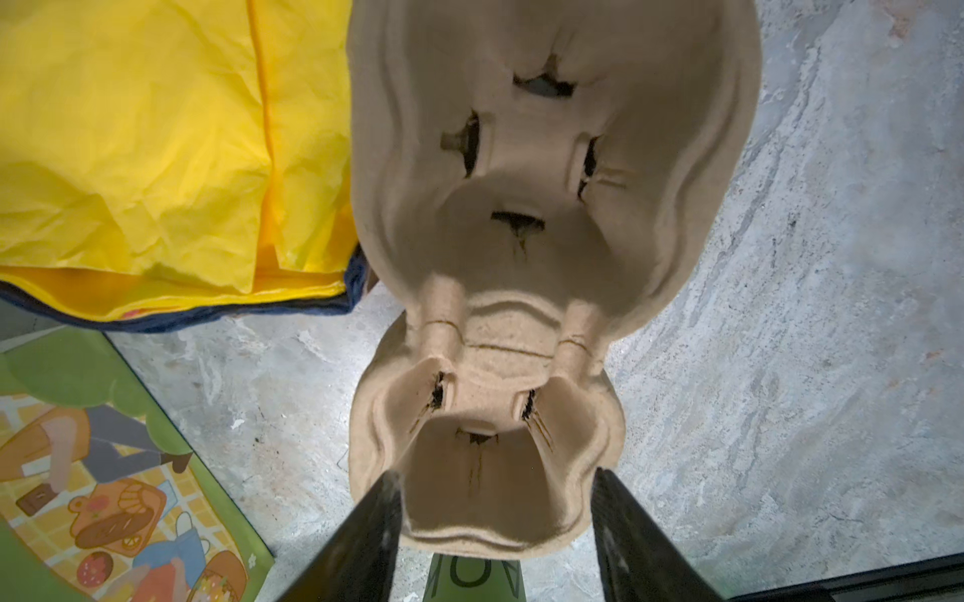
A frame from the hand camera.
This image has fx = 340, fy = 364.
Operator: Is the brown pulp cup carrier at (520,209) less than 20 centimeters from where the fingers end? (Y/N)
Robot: Y
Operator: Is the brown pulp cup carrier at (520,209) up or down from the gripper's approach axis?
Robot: up
